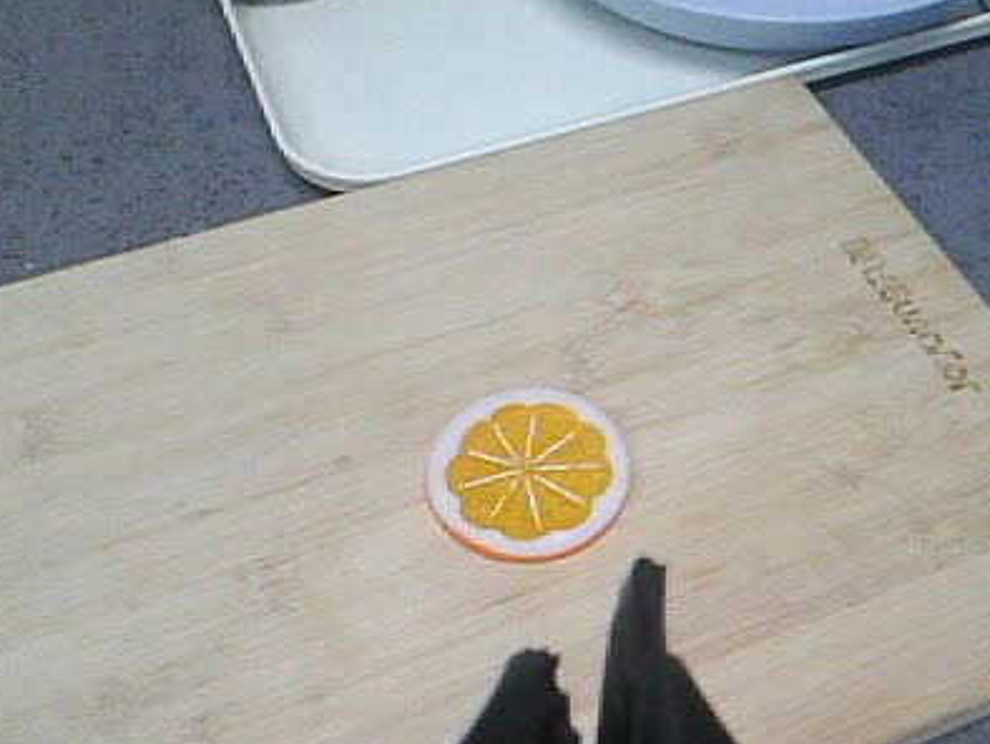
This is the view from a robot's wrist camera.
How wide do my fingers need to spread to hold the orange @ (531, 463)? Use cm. Approximately 6 centimetres.
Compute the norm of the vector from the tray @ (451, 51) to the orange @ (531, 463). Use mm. Approximately 213 millimetres.
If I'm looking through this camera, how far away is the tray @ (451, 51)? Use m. Approximately 0.48 metres.
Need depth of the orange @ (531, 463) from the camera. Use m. Approximately 0.34 metres.
